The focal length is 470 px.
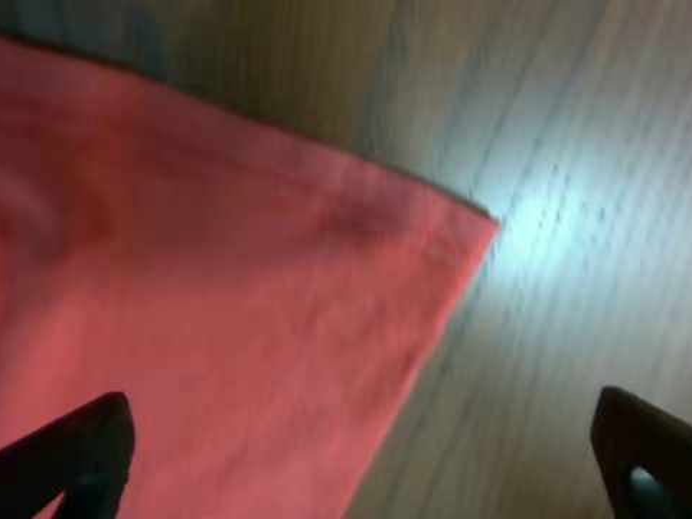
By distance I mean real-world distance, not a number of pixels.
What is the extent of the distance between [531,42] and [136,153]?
11.1 cm

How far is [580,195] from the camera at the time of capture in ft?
0.466

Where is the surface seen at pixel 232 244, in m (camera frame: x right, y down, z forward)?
(-0.033, -0.004, 0.140)

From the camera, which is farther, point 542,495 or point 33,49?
point 542,495

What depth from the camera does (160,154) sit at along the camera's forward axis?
0.420ft

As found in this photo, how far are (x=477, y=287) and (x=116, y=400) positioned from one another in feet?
0.355

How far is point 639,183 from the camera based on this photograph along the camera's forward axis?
14.2 centimetres

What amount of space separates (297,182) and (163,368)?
2.99 inches

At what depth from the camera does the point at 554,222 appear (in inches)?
5.72

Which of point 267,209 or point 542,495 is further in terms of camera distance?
point 542,495

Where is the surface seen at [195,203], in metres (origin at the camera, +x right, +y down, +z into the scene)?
(-0.043, -0.016, 0.134)

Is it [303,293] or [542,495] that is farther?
[542,495]

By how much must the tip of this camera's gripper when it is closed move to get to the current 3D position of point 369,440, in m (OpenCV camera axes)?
(0.006, 0.033, 0.080)

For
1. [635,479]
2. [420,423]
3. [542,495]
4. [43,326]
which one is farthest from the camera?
[542,495]

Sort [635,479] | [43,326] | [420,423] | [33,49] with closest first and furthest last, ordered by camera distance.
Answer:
[635,479], [33,49], [43,326], [420,423]

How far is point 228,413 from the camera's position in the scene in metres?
0.163

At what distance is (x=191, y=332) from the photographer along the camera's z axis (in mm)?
149

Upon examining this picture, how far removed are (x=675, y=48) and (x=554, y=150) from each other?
0.137ft

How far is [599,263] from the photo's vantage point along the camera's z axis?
0.499 ft

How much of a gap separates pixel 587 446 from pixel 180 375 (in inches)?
6.27

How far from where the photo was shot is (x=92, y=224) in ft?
0.437

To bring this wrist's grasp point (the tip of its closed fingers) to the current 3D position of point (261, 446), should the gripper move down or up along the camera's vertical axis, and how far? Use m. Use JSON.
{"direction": "down", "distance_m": 0.033}

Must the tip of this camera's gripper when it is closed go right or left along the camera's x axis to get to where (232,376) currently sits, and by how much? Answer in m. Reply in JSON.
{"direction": "left", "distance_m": 0.040}

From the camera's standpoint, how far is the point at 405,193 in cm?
13.8

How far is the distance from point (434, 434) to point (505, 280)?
67 mm

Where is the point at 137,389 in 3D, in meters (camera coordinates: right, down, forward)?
(-0.069, 0.043, 0.156)

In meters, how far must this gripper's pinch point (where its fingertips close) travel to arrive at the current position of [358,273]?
0.060
